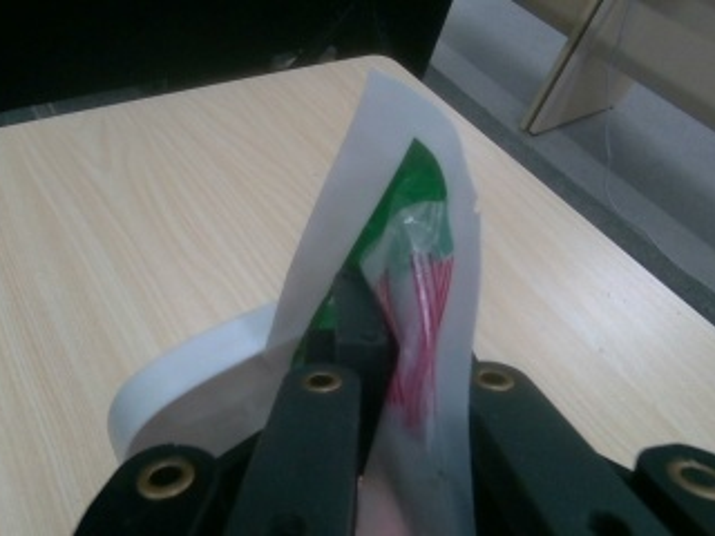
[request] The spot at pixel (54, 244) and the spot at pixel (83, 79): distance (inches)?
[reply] ~15.5 inches
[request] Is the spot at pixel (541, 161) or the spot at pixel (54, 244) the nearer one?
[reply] the spot at pixel (54, 244)
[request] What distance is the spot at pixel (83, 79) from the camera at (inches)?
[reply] ~24.0 inches
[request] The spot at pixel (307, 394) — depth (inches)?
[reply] ~2.7 inches
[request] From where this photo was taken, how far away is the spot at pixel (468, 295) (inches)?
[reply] ~2.9 inches
